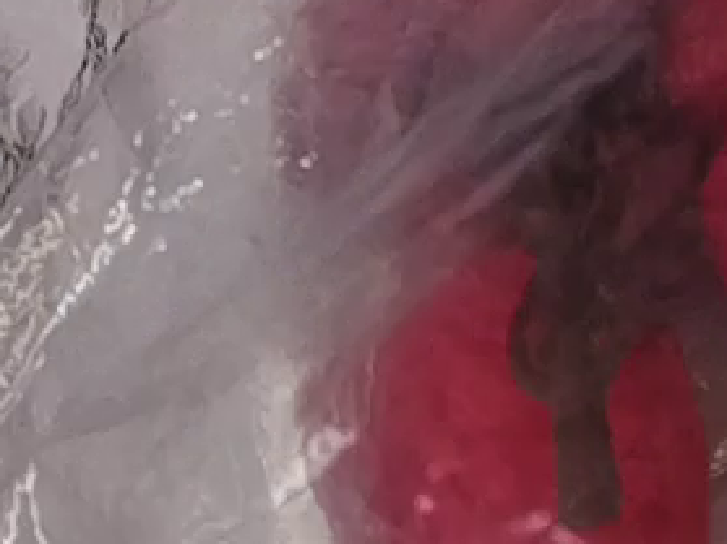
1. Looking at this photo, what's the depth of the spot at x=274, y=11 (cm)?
25.8
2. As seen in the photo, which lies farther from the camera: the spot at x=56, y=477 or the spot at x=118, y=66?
spot at x=118, y=66
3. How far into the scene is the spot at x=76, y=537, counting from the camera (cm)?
21.6
